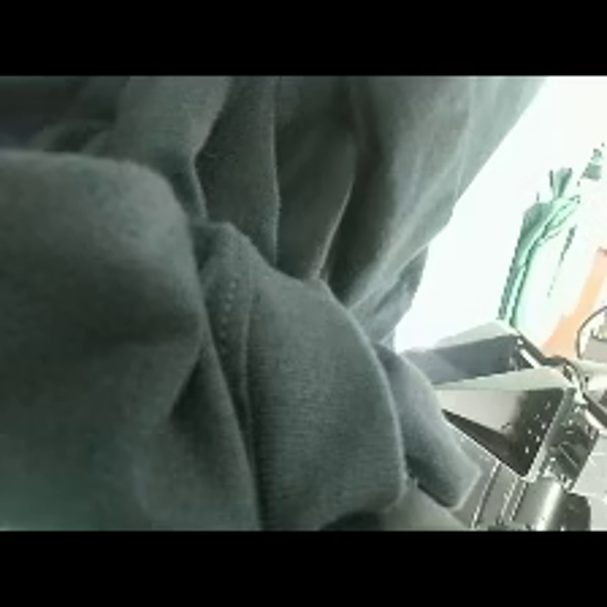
[request] the camera and the spot at pixel 562,182 less than 50cm apart? Answer yes or no.
[reply] no
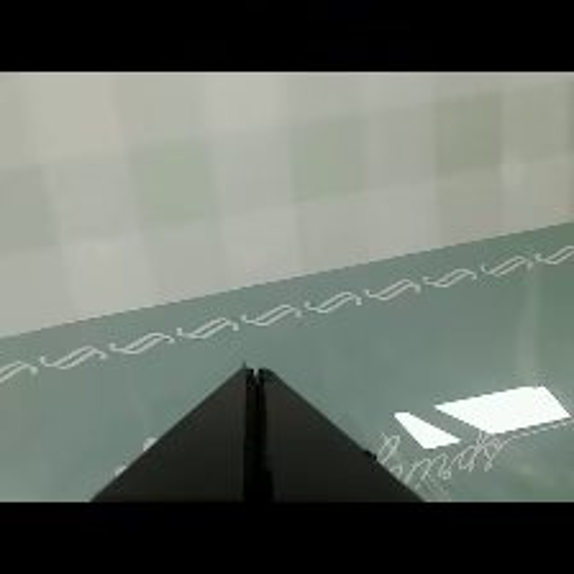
[request] the camera and the spot at pixel 470,106 less than 60cm apart? Answer yes or no.
[reply] yes
